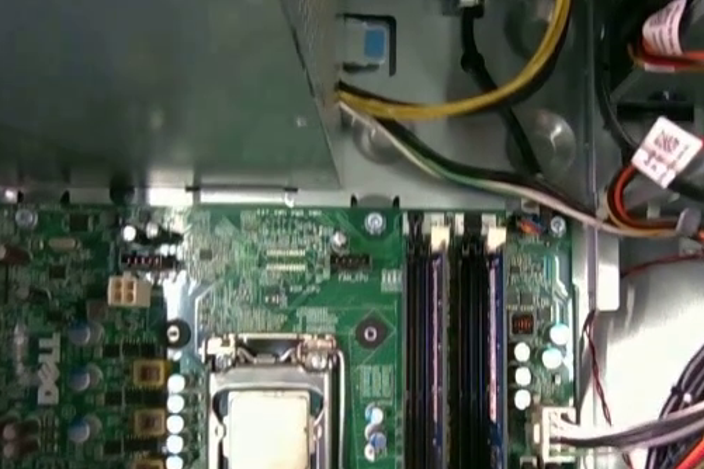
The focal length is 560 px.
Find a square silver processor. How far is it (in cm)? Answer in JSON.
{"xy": [269, 420], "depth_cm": 20.8}
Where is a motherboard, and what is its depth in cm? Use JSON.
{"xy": [228, 399], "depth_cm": 20.8}
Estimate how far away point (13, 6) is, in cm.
9.6
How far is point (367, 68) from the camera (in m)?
0.233
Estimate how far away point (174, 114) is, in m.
0.147
